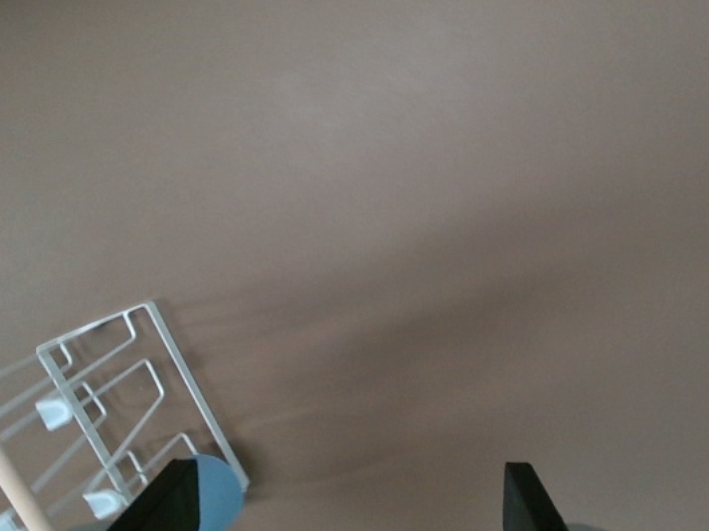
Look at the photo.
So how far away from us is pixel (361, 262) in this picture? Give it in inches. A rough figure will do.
The camera is 20 in from pixel (361, 262).
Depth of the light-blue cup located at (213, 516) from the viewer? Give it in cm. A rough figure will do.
It's roughly 48 cm from the lens.
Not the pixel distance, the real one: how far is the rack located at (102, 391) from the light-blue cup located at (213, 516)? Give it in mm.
The distance is about 178 mm.
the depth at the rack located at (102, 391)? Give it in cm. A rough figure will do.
Depth: 55 cm.
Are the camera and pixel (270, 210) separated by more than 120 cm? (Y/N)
N
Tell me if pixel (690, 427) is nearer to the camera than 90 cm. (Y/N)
Y
